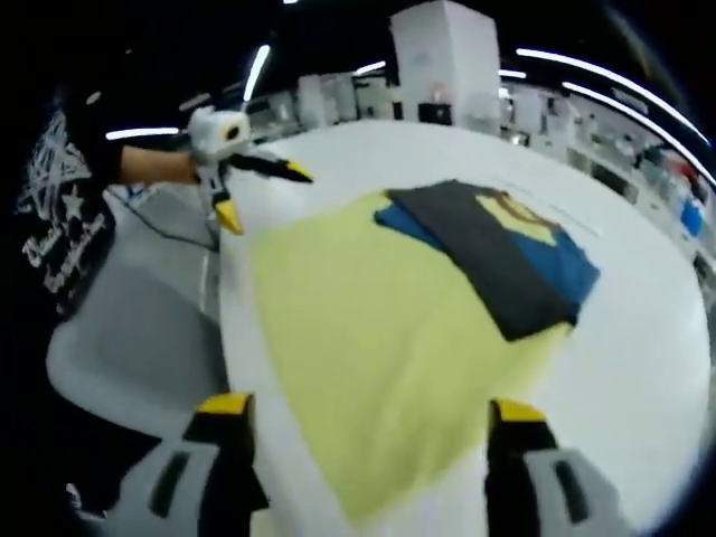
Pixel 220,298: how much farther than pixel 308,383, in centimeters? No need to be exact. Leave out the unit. 8
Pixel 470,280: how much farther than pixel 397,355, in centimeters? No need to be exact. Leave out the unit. 4
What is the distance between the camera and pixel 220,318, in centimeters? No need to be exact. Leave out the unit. 23
